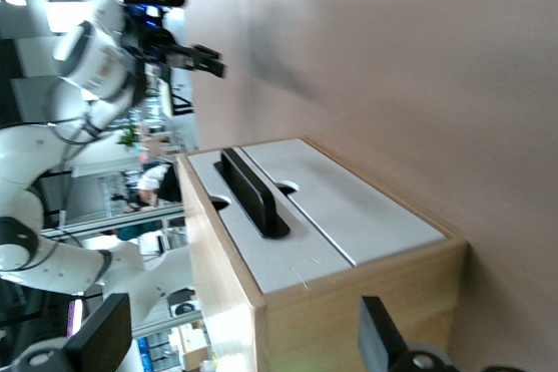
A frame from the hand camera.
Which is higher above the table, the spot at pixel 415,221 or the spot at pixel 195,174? the spot at pixel 195,174
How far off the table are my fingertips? 23.3 cm
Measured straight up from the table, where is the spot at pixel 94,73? 30.1 cm
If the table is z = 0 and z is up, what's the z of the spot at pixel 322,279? 14.5 cm
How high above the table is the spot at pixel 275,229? 15.4 cm
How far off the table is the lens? 26.8 cm
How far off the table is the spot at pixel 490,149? 0.0 cm
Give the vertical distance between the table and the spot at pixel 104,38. 27.7 cm
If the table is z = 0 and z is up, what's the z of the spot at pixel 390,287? 8.3 cm
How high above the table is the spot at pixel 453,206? 0.0 cm
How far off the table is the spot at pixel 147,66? 22.0 cm
